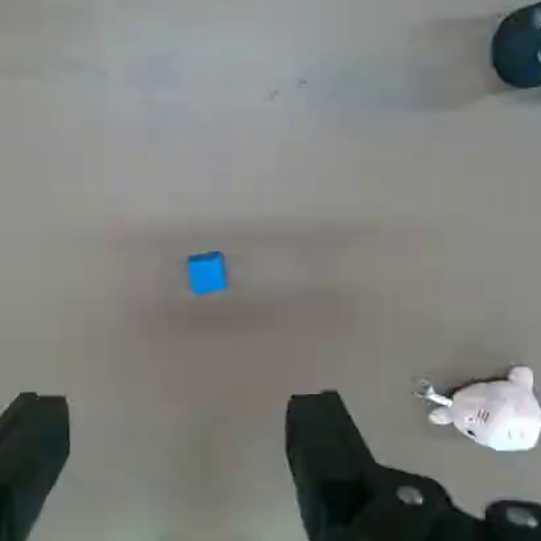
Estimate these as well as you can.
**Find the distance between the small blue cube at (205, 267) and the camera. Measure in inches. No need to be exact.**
Looks like 22in.

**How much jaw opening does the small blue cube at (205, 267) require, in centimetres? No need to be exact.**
About 4cm.

